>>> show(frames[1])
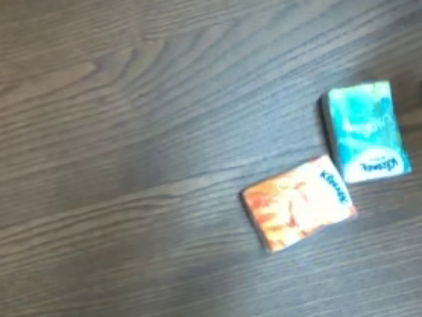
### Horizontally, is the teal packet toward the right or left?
Right

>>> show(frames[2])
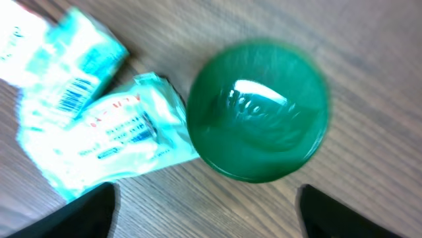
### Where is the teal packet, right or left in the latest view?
Left

